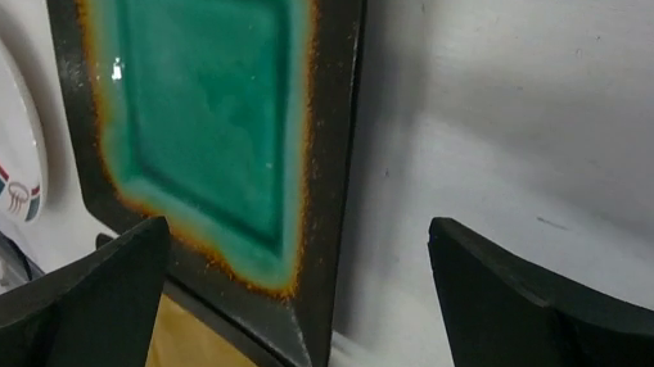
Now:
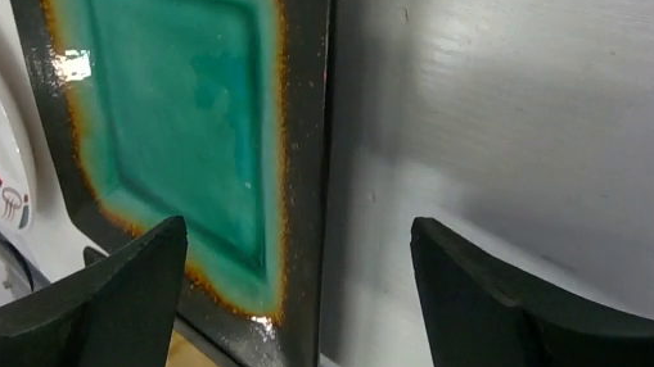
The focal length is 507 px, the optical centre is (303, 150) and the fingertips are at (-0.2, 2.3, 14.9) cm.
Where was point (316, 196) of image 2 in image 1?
[341, 166]
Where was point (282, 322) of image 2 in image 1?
[295, 293]
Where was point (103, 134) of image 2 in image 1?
[125, 122]
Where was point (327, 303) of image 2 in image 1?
[340, 274]
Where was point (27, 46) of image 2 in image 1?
[58, 39]
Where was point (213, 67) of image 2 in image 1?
[242, 55]
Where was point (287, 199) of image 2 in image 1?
[308, 173]
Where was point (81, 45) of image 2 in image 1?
[110, 38]
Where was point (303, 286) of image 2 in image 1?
[321, 253]
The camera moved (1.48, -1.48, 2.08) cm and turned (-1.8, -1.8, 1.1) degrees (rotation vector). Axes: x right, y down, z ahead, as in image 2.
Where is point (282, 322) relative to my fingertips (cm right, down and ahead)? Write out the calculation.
Match in image 1: (295, 293)
Lens distortion: small
With the camera's turn undone = (295, 293) rotated by (1.8, 1.8, -1.1) degrees = (314, 276)
Parallax in y = 276 - 322 = -46 px
Pixels from centre = 276 - 150 = 126 px
Depth = (focal length * move down - pixels from centre * move ahead) / parallax = (507 * (-1.48) - 126 * 2.08) / (-46) = (-750.36 - 262.08) / (-46) = -1012.44 / (-46) = 22.0 cm
Right of the camera = (x - centre x) * depth / focal length = (282 - 303) * 22.0 / 507 = -0.9 cm
Down from the camera = (y - centre y) * depth / focal length = (322 - 150) * 22.0 / 507 = 7.5 cm
From the fingertips = (right, down, depth) - fingertips = (-0.9, 7.5, 22.0) - (-0.2, 2.3, 14.9) = (-0.7, 5.2, 7.1) cm
Would closing now pinch that exact spot? no
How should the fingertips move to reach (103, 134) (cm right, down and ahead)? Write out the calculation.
Match in image 1: (125, 122)
Lens distortion: small
With the camera's turn undone = (125, 122) rotated by (1.8, 1.8, -1.1) degrees = (142, 110)
Parallax in x = 142 - 103 = 39 px
Pixels from centre = 142 - 303 = -161 px
Depth = (focal length * move right - pixels from centre * move ahead) / parallax = (507 * 1.48 - (-161) * 2.08) / 39 = (750.36 - (-334.88)) / 39 = 1085.24 / 39 = 27.8 cm
Right of the camera = (x - centre x) * depth / focal length = (103 - 303) * 27.8 / 507 = -11.0 cm
Down from the camera = (y - centre y) * depth / focal length = (134 - 150) * 27.8 / 507 = -0.9 cm
From the fingertips = (right, down, depth) - fingertips = (-11.0, -0.9, 27.8) - (-0.2, 2.3, 14.9) = (-10.8, -3.2, 12.9) cm
Would closing now pinch that exact spot? no
